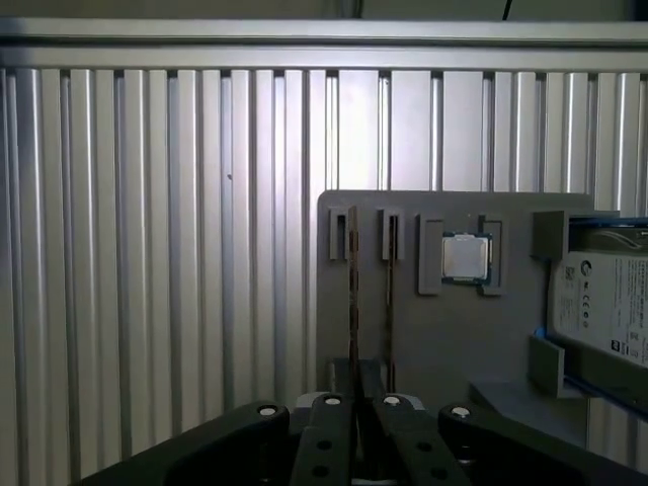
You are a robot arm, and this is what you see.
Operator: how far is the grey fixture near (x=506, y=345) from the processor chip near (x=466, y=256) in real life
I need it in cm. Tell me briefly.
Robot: ~7.6cm
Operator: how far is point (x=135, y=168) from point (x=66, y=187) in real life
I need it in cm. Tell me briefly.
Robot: ~5.4cm
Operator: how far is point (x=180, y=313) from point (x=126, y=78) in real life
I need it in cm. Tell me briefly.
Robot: ~17.8cm
